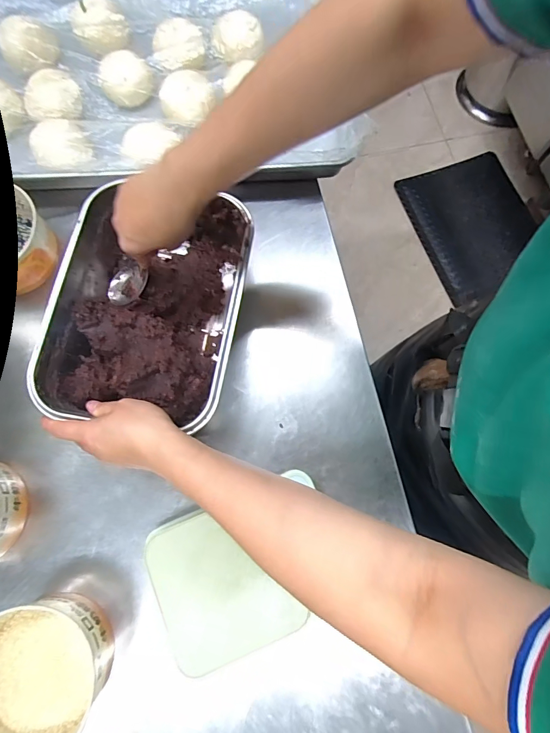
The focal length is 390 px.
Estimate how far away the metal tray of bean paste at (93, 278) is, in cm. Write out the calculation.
Edges: (120, 180), (67, 421)
True span ≈ 29.1 cm
Apparent span = √((120 − 67)² + (421 − 180)²) = 247 px
Depth = focal length × true span ÷ apparent span = 390 × 29.1 ÷ 247 = 45.9 cm
